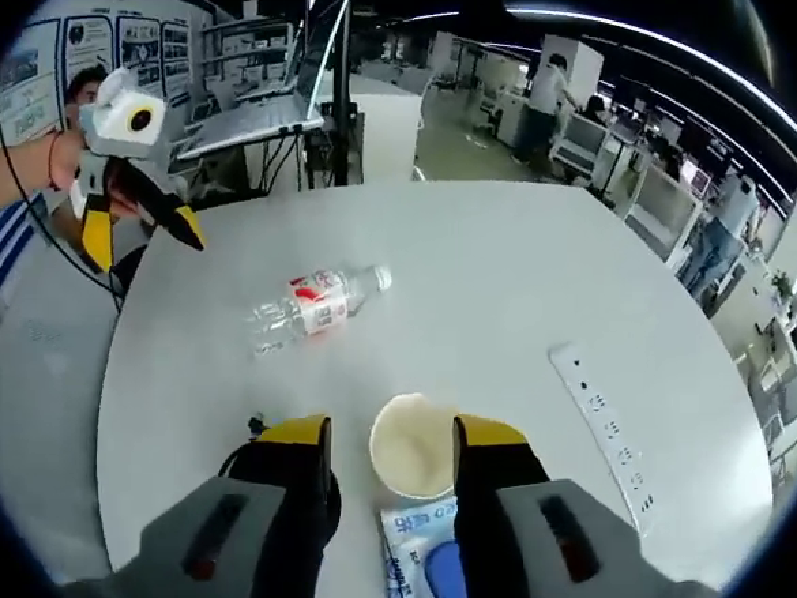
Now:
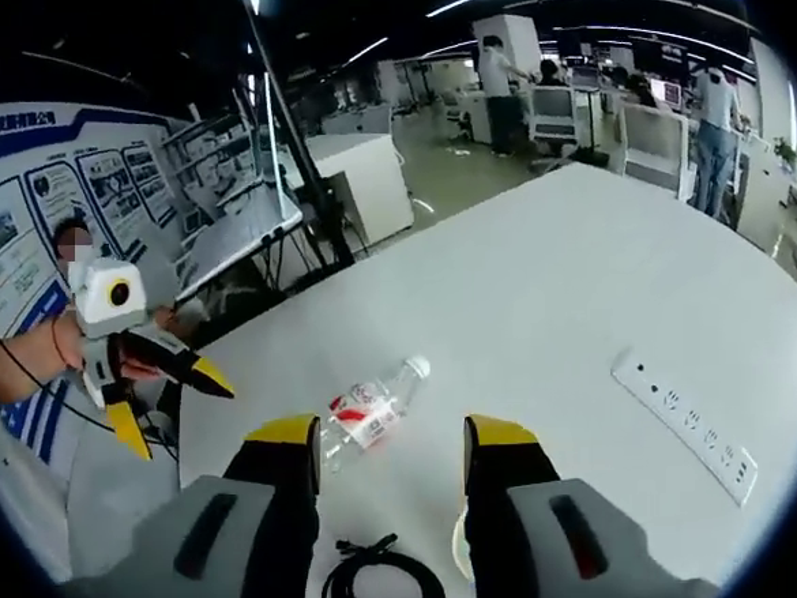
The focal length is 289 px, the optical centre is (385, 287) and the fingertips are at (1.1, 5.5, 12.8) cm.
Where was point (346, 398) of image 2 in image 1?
[308, 279]
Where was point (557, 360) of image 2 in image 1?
[504, 323]
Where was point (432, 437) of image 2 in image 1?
[373, 346]
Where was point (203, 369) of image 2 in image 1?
[185, 214]
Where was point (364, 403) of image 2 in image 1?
[323, 288]
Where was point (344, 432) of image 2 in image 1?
[296, 308]
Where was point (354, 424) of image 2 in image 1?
[308, 304]
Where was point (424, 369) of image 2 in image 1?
[386, 281]
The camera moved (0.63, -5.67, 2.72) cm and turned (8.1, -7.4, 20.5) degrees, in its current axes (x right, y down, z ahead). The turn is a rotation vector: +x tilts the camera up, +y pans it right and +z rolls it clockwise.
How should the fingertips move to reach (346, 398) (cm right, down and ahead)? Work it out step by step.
Same point in image 1: (308, 279)
Lens distortion: too large to triangulate
Depth by eye ≈ 27.1 cm
Right of the camera ≈ -3.9 cm
Down from the camera ≈ 11.1 cm
Offset = (right, down, depth) − fingertips = (-3.9, 11.1, 27.1) − (1.1, 5.5, 12.8) = (-5.0, 5.6, 14.3) cm
Between the fingers? no
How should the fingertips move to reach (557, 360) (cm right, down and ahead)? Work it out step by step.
Same point in image 1: (504, 323)
Lens distortion: too large to triangulate
Depth by eye ≈ 28.6 cm
Right of the camera ≈ 20.1 cm
Down from the camera ≈ 8.5 cm
Offset = (right, down, depth) − fingertips = (20.1, 8.5, 28.6) − (1.1, 5.5, 12.8) = (19.0, 3.0, 15.8) cm
Between the fingers? no
